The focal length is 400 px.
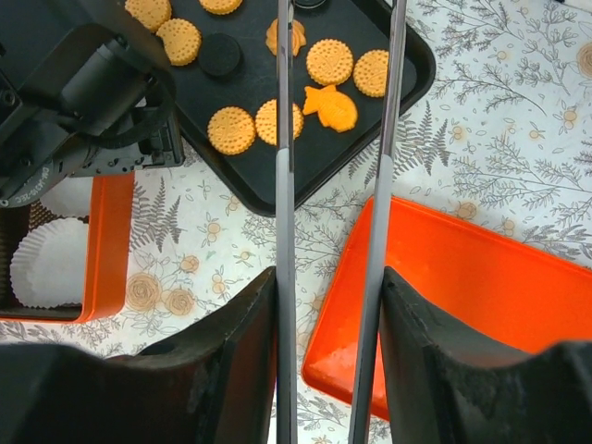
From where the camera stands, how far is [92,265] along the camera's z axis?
37.5 cm

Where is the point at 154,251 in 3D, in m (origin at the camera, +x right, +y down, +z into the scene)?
(-0.144, 0.030, 0.425)

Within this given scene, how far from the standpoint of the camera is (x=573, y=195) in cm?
37.8

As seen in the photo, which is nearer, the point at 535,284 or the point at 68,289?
the point at 535,284

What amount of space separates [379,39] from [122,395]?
439mm

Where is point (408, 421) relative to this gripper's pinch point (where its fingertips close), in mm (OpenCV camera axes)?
(11, 23, -66)

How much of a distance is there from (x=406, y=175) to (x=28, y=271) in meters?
0.385

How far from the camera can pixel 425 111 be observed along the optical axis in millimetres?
404

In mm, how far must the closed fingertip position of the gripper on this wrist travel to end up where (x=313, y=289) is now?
258

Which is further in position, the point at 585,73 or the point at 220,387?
the point at 585,73

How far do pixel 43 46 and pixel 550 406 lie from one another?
8.41 inches

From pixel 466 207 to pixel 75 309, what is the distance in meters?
0.397

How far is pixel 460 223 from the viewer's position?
38.3cm

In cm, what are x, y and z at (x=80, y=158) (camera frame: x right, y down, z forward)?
(-12.5, -3.7, 24.5)

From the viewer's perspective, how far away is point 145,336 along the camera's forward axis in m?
0.419

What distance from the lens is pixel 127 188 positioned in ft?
1.385

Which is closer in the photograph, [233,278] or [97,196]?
[97,196]

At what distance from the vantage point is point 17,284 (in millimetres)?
409

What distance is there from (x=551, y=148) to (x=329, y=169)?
0.749 feet

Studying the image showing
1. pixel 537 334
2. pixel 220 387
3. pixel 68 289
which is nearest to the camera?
pixel 220 387

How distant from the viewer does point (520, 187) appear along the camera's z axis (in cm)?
38.5

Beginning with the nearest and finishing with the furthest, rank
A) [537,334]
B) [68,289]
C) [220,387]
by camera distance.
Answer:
[220,387] < [537,334] < [68,289]

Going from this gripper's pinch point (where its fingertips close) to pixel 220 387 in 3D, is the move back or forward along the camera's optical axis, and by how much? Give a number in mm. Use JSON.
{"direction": "back", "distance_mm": 82}

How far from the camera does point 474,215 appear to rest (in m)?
0.389

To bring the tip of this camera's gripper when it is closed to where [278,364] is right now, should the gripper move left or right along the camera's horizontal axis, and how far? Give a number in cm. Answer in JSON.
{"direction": "left", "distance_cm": 1.8}

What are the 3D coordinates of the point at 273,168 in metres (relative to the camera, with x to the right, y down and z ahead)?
(-0.022, -0.055, 0.417)

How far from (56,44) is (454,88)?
0.353 meters
